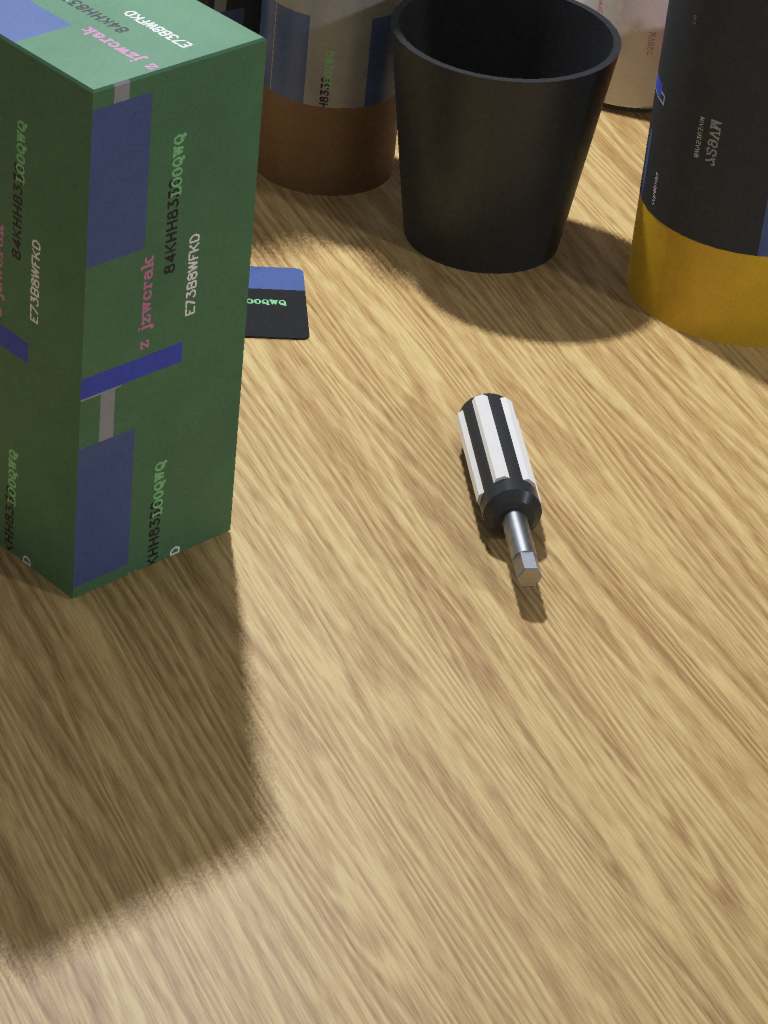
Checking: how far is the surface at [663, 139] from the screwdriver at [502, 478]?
Roughly 18.5 centimetres.
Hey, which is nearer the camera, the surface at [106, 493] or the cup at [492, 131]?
The surface at [106, 493] is closest.
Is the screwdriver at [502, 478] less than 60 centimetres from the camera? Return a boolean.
false
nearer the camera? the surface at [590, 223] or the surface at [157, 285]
That would be the surface at [157, 285].
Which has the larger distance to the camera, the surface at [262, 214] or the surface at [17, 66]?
It's the surface at [262, 214].
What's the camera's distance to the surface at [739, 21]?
Maybe 110.3 centimetres.
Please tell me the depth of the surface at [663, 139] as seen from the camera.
Around 115.3 centimetres.
